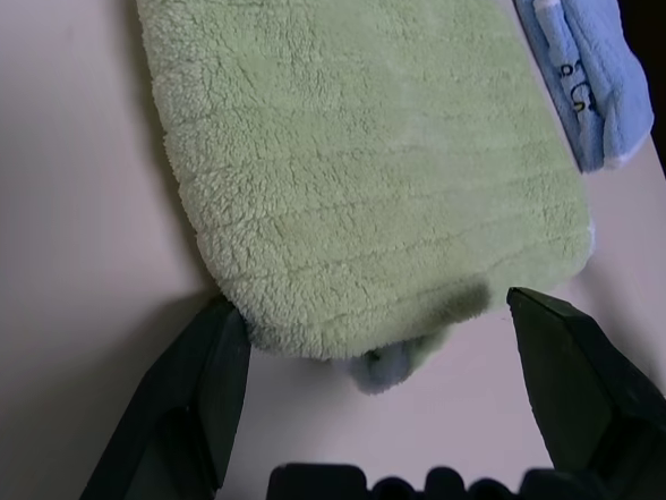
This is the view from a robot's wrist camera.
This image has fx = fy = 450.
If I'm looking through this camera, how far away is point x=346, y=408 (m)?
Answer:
0.143 meters
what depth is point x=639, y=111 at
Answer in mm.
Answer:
353 millimeters
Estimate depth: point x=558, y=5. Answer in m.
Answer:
0.320 meters
